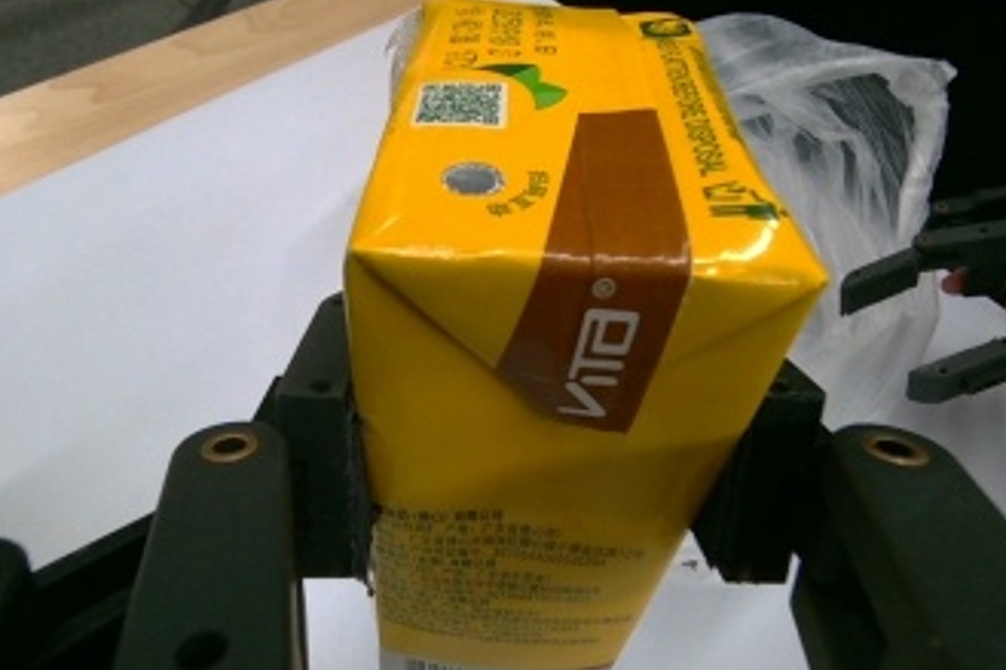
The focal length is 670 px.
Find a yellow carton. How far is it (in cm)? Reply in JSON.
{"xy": [585, 276], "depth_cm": 6.1}
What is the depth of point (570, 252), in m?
0.061
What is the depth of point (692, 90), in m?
0.083
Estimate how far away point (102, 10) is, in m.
1.386
